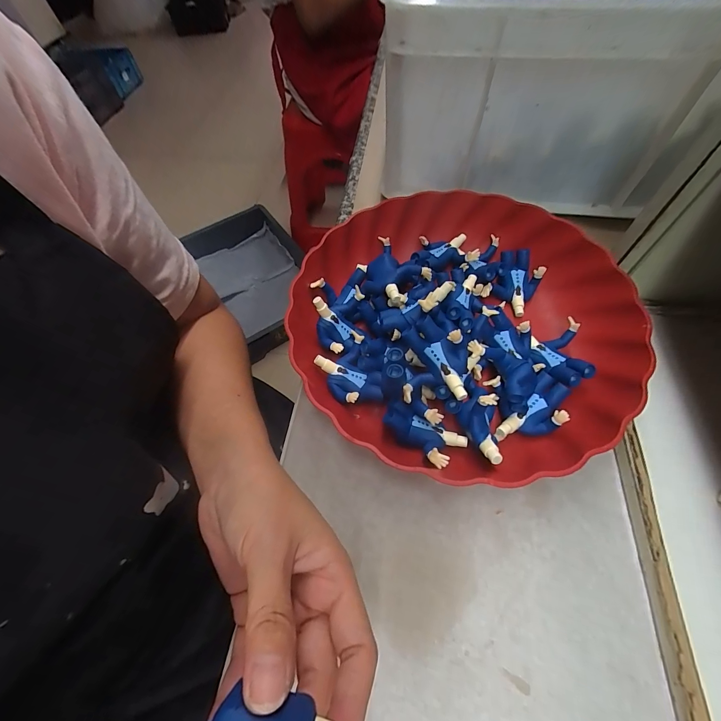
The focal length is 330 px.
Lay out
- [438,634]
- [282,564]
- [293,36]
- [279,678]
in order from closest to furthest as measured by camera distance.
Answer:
[279,678] → [282,564] → [438,634] → [293,36]

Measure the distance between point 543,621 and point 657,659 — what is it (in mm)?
56

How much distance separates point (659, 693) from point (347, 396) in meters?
0.226

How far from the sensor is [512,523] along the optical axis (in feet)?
0.679

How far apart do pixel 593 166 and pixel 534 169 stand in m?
0.048

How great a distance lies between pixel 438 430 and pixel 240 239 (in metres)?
1.467

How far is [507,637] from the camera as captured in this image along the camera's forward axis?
18.2 cm

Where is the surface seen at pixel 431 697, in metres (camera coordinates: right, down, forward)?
(0.037, 0.175, 0.171)

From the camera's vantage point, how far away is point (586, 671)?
17.3cm

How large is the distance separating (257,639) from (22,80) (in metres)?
0.244

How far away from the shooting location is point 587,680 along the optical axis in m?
0.171

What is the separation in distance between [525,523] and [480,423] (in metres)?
0.069

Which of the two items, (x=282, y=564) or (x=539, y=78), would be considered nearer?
(x=282, y=564)

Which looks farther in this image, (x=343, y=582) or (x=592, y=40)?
(x=592, y=40)

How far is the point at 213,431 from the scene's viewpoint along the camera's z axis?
0.208 metres

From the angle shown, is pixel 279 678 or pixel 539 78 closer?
pixel 279 678

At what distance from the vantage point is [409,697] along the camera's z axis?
0.172 metres

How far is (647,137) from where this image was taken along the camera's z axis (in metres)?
0.260

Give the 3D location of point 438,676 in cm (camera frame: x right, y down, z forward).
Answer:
(4.2, 16.8, 17.5)

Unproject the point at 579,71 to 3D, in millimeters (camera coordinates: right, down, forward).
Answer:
(157, -206, 235)

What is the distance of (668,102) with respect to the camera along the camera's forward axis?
0.239 meters

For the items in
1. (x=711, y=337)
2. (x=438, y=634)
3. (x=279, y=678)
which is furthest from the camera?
(x=711, y=337)

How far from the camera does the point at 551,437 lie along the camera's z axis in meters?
0.220
